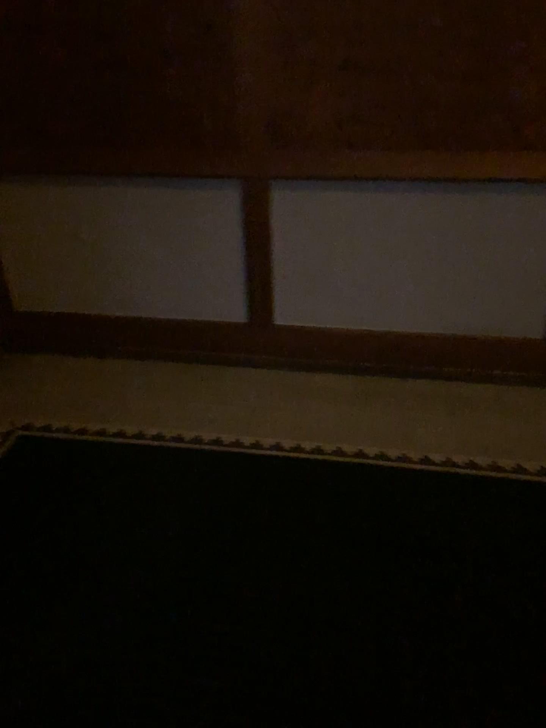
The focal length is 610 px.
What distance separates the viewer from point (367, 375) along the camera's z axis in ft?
9.00

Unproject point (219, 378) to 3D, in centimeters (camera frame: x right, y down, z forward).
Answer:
(-24, 10, 277)

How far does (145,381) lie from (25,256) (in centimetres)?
81

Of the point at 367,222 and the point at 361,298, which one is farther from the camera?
the point at 361,298

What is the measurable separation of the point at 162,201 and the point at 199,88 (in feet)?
1.62

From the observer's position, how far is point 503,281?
2.46 m

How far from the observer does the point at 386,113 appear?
2213 mm

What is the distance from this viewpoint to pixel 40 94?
2406mm

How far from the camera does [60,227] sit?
272 centimetres

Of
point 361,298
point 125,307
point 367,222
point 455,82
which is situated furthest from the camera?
point 125,307

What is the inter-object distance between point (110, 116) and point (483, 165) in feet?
4.73

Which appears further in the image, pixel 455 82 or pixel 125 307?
pixel 125 307

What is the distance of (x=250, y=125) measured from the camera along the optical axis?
232 cm

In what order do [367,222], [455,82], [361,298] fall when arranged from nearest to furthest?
[455,82]
[367,222]
[361,298]

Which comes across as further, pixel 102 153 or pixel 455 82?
pixel 102 153

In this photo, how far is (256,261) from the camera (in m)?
2.60

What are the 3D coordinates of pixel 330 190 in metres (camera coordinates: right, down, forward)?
(0.23, -0.66, 2.41)

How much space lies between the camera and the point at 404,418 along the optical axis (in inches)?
97.0

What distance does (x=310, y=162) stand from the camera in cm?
235

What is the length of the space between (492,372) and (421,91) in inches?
47.4

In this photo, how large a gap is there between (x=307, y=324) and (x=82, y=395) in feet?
3.41

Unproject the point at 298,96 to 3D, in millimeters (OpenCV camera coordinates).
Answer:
(99, -954, 2236)

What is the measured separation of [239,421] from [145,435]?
38cm
